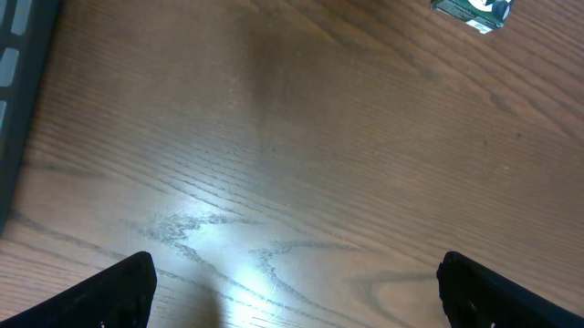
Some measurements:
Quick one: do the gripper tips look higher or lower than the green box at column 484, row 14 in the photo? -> Lower.
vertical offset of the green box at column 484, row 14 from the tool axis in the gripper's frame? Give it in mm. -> Up: 78 millimetres.
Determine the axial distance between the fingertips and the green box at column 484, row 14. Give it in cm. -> 21.9 centimetres.
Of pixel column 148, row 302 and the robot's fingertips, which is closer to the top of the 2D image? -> The robot's fingertips.
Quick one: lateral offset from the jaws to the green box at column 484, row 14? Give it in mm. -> Right: 167 millimetres.
